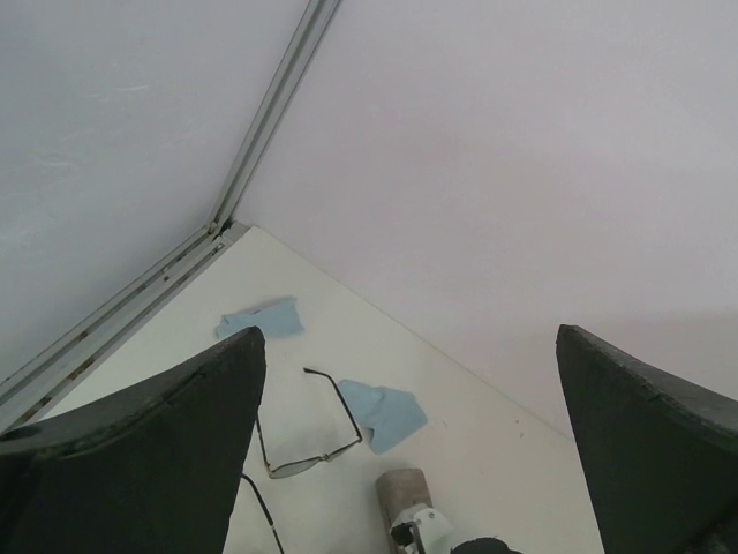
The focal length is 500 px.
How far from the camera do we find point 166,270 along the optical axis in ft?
2.65

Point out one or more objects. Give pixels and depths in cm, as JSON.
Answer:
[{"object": "grey-brown case", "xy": [400, 492], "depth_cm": 66.8}]

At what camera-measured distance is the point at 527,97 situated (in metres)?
0.67

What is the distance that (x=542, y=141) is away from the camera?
693 mm

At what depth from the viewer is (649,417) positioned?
0.283 feet

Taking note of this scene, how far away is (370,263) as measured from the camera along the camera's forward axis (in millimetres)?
901

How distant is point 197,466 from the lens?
4.20 inches

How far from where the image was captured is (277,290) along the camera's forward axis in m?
0.85

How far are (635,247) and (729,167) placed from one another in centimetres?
16.4

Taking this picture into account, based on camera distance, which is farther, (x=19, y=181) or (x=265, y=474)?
(x=265, y=474)

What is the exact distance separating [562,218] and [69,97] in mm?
629

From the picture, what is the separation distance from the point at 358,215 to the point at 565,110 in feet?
1.21

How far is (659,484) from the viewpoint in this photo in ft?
0.27

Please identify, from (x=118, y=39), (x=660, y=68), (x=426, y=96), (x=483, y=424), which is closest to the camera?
(x=118, y=39)

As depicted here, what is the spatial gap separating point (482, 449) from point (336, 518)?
318 mm

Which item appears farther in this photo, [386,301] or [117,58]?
[386,301]

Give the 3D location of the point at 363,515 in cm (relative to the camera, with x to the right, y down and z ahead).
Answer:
(-0.6, 31.6, 65.8)

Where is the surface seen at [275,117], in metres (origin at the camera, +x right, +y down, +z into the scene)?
(-0.142, -0.246, 0.783)
